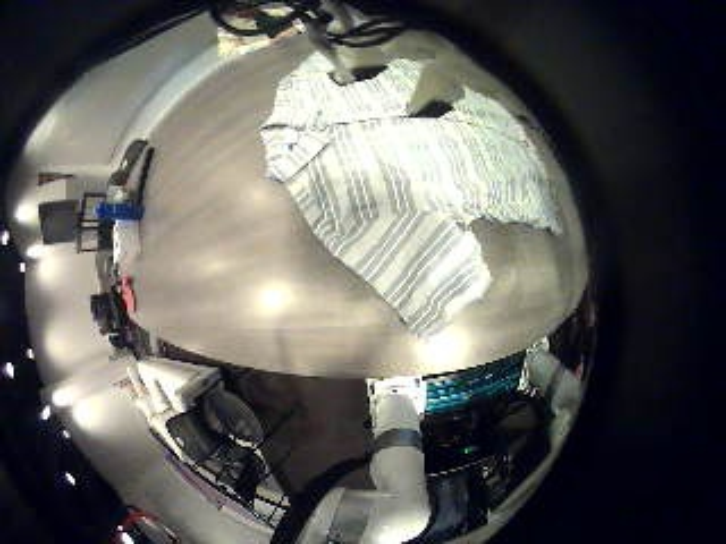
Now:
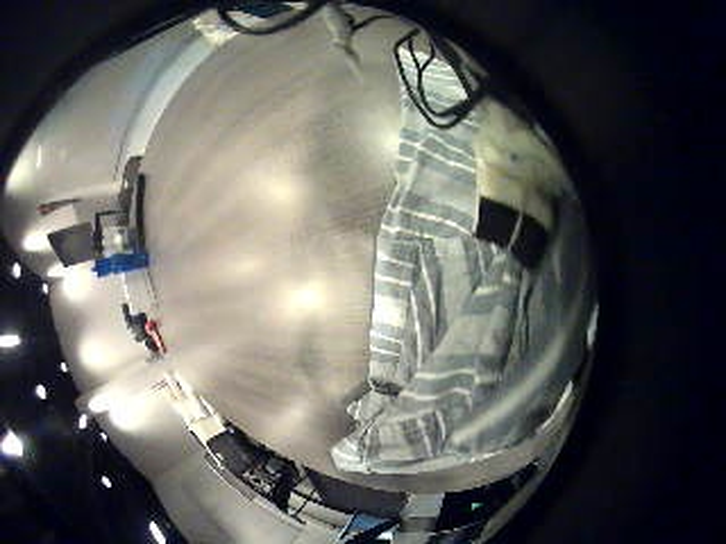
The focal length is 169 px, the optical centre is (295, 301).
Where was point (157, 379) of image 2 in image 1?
[120, 377]
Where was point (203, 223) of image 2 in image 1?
[209, 166]
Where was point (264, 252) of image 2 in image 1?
[245, 169]
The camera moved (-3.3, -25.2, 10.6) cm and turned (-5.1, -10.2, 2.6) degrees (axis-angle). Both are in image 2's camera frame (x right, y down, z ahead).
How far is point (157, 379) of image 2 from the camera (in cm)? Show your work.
Match in image 1: (120, 377)
Lens distortion: too large to triangulate
Estimated depth ≈ 320.5 cm
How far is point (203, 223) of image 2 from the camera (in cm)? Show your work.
Match in image 1: (209, 166)
Lens distortion: too large to triangulate
Estimated depth ≈ 23.6 cm
